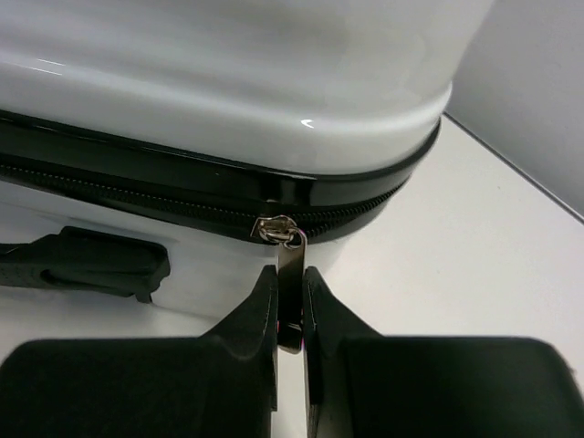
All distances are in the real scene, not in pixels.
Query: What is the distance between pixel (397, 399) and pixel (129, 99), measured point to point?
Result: Approximately 121 millimetres
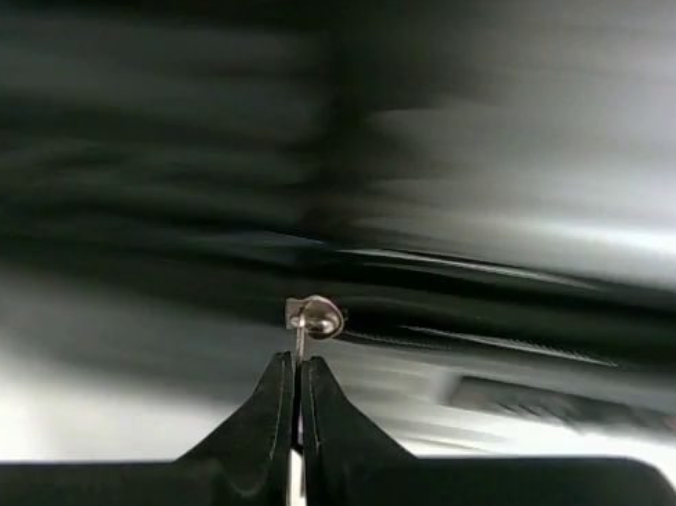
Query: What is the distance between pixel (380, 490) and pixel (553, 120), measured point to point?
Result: Approximately 156 millimetres
